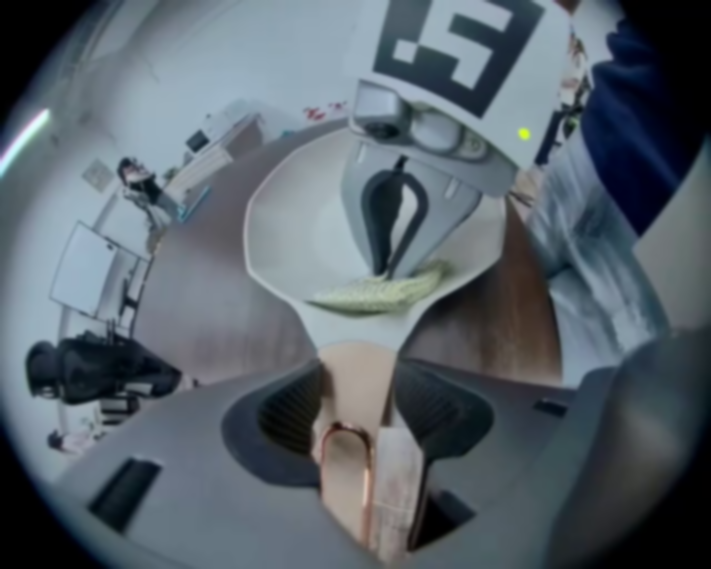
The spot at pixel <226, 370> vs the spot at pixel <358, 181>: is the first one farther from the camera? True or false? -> True
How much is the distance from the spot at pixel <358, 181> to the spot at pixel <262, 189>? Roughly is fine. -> Straight line: 18 cm.
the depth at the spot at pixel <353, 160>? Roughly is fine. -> Around 11 cm.
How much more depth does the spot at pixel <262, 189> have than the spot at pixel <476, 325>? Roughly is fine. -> About 3 cm further away.
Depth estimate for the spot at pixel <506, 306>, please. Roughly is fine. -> I'd say 18 cm.
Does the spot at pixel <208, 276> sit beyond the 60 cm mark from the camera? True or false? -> False
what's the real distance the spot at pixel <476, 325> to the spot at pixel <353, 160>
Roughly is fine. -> About 22 cm, straight-line.
